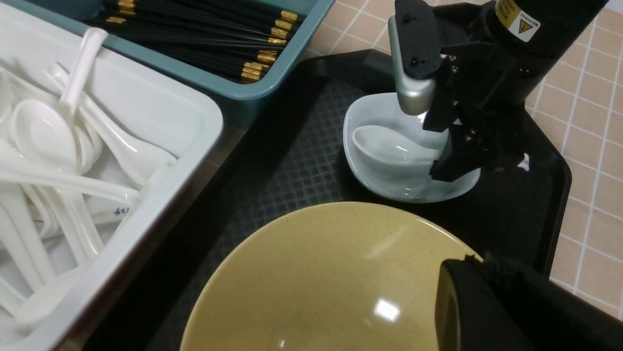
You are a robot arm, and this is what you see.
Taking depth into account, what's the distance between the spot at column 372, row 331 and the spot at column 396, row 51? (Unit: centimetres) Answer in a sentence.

The segment joining the spot at column 372, row 331 and the spot at column 396, row 51 has a length of 21.8 cm.

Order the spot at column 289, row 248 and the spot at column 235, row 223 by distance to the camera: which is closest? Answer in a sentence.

From the camera's viewpoint, the closer of the spot at column 289, row 248 and the spot at column 235, row 223 is the spot at column 289, row 248.

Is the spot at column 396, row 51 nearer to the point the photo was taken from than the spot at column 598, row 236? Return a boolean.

true

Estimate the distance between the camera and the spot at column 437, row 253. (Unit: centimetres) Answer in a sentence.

Looking through the camera, the spot at column 437, row 253 is about 33.8 cm away.

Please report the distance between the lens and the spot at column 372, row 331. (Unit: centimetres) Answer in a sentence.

As far as I can tell, the spot at column 372, row 331 is 35.7 cm from the camera.

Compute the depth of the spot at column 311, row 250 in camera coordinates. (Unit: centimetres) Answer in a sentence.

The estimated depth of the spot at column 311, row 250 from the camera is 34.5 cm.

